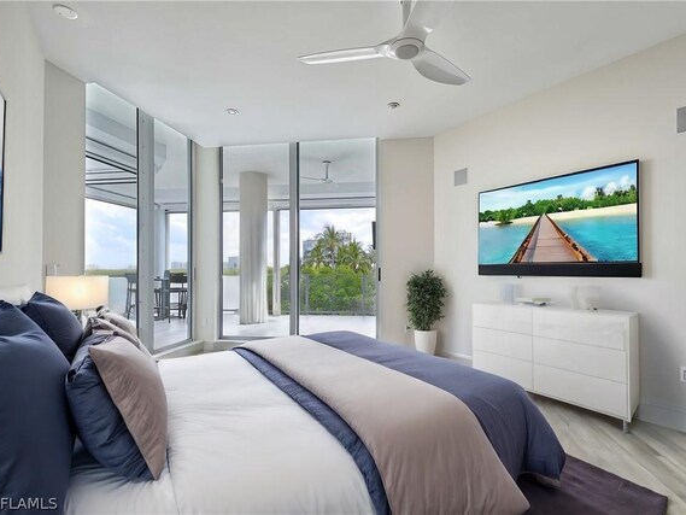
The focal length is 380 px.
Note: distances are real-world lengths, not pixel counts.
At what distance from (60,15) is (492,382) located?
3.40m

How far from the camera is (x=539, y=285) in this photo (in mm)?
3597

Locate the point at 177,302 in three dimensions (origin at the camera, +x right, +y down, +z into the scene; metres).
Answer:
(-2.14, 0.58, 5.03)

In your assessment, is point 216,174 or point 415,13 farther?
point 216,174

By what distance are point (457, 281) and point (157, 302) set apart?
3.55 m

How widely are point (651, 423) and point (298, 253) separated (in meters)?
4.05

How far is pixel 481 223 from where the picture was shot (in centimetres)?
415

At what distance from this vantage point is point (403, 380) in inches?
67.1

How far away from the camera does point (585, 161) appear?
3.26 meters

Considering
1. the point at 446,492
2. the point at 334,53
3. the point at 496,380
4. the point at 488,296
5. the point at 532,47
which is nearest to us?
the point at 446,492

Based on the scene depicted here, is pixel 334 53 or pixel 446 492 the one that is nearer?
pixel 446 492

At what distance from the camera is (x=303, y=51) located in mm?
2880

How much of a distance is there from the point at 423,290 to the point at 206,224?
9.97 ft

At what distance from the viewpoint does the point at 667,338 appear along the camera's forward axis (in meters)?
2.70

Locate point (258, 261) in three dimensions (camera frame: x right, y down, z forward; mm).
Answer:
(-1161, 50, 5302)

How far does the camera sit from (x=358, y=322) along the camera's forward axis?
5.13 metres

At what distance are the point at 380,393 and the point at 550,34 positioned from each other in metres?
2.76

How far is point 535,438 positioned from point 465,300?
9.00 feet

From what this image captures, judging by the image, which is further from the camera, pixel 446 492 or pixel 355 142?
pixel 355 142

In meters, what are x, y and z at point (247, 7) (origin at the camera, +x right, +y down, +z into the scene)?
(-0.60, -1.57, 2.41)

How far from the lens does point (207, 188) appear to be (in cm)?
528

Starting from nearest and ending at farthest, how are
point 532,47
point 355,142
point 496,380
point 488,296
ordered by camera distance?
point 496,380
point 532,47
point 488,296
point 355,142

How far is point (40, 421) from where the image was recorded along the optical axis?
1033mm
